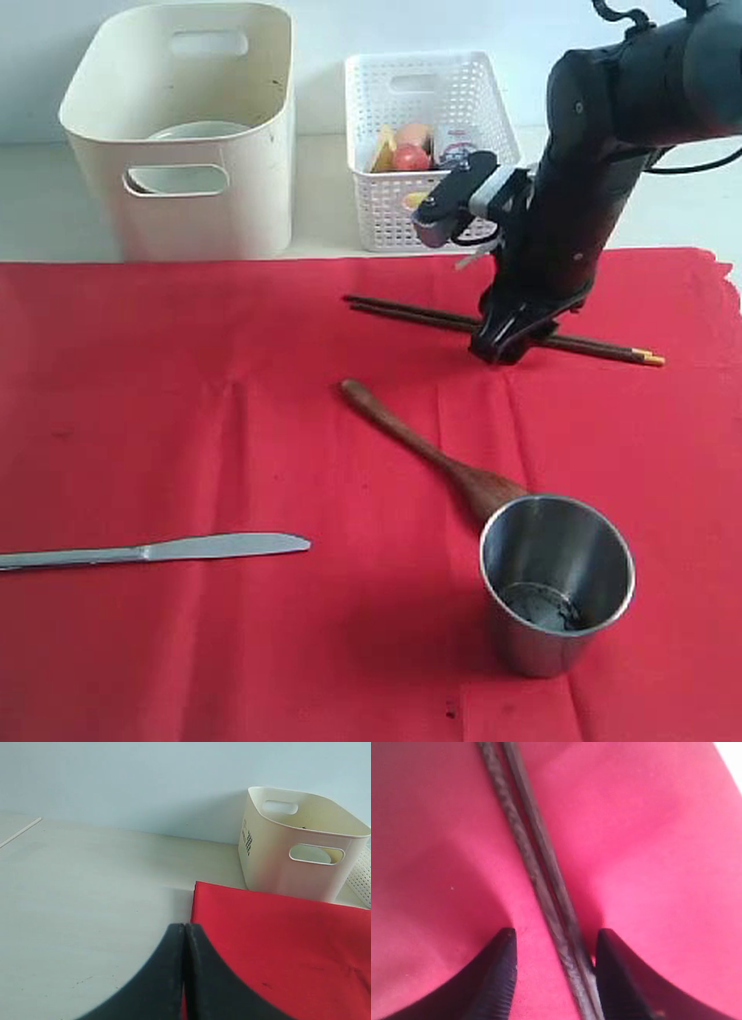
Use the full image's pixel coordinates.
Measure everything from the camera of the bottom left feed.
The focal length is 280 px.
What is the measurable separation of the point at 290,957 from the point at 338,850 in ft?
0.608

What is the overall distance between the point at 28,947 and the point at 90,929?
0.074 meters

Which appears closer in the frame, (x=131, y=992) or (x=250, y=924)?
(x=131, y=992)

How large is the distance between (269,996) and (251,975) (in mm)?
31

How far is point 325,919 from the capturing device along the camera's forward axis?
445 mm

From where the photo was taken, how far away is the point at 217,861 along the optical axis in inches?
23.73

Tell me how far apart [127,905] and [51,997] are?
0.168 m

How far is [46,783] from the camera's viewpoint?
63.8cm

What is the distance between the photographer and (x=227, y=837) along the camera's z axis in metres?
0.675

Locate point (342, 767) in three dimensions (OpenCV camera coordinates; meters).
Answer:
(0.311, -0.199, 0.568)

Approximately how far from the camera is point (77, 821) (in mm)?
684

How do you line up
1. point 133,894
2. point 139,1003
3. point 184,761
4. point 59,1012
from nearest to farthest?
1. point 139,1003
2. point 59,1012
3. point 133,894
4. point 184,761

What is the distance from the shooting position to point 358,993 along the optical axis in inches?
13.27

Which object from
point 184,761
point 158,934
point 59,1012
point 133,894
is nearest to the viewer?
point 59,1012

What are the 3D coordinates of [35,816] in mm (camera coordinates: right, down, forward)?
(-355, -124, 687)

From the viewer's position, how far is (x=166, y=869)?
21.62 inches

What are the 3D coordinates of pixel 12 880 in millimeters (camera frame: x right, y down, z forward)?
(-275, 19, 462)

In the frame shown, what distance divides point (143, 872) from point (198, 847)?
0.175 m

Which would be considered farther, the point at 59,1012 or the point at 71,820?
the point at 71,820

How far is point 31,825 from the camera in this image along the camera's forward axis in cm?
64.9

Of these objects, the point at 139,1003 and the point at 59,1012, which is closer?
the point at 139,1003

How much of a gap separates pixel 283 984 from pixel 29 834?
557mm

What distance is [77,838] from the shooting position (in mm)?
618
